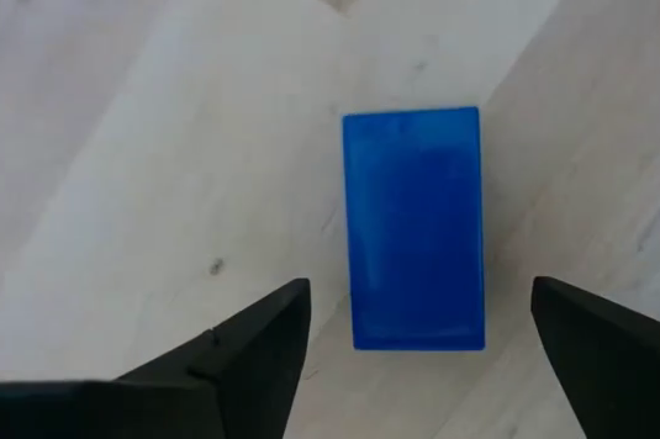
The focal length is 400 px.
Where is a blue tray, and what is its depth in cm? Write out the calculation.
Pixel: (411, 149)
Edges: (410, 111), (416, 349)
Apparent size = √((416 - 410)² + (349 - 111)²) = 238 px
Actual size ≈ 6.1 cm
Depth = focal length × actual size / apparent size = 400 × 6.1 / 238 = 10.3 cm
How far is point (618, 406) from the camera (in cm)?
7.4
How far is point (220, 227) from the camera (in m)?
0.12
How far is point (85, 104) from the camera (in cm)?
12.3
